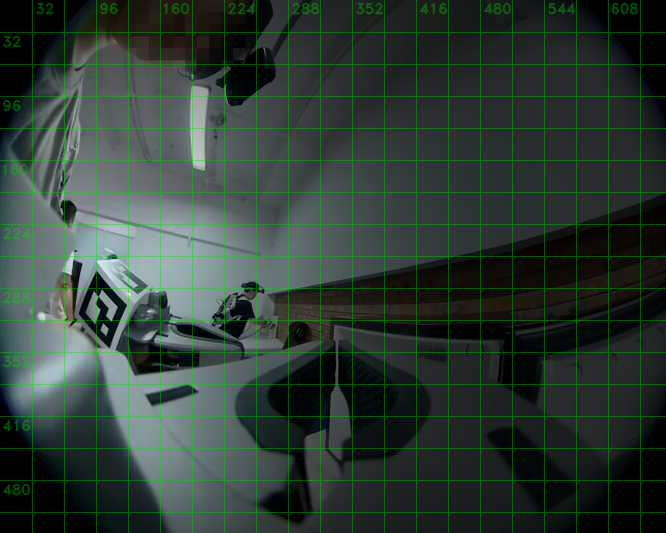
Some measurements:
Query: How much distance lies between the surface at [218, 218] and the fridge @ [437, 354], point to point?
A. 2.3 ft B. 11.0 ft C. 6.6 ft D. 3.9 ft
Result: B.
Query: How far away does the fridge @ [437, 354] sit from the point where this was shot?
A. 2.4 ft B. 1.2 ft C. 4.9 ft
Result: B.
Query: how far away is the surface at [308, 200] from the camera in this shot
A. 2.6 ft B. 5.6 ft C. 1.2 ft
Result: B.
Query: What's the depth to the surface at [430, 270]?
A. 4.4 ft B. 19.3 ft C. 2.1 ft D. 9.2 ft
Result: C.
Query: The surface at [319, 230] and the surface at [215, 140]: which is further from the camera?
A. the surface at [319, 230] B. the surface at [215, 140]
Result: B.
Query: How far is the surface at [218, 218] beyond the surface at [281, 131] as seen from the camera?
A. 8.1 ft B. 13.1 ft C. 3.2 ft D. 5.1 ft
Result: C.
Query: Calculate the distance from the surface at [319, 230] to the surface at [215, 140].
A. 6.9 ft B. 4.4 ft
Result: A.
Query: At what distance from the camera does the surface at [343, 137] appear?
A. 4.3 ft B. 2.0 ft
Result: A.
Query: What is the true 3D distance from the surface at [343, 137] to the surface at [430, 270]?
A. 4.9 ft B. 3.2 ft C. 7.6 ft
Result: A.
